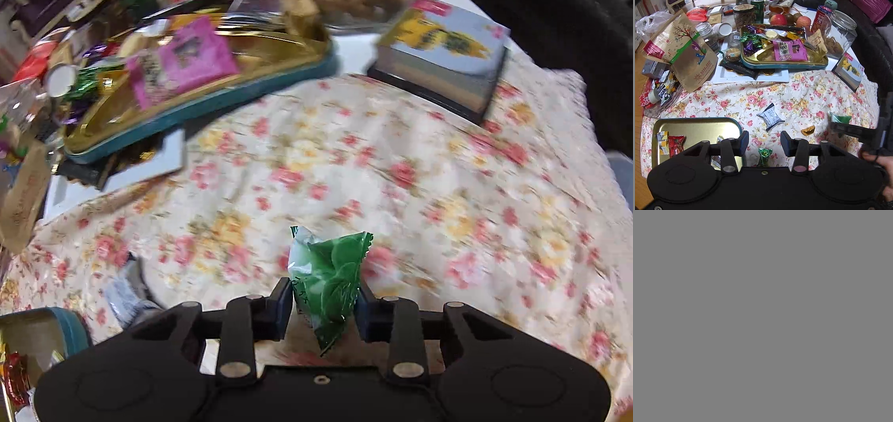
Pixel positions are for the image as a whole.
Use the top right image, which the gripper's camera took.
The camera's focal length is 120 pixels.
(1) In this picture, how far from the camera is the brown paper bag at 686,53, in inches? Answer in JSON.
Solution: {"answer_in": 10.6}
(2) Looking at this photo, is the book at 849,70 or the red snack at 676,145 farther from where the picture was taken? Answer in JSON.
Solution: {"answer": "book"}
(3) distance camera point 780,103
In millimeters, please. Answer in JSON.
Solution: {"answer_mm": 336}
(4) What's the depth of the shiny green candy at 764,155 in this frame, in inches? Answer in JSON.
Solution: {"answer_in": 10.9}
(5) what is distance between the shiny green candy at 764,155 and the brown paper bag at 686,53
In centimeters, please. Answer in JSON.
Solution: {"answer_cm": 35.3}
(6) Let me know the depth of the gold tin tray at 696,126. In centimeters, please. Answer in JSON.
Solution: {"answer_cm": 30.4}
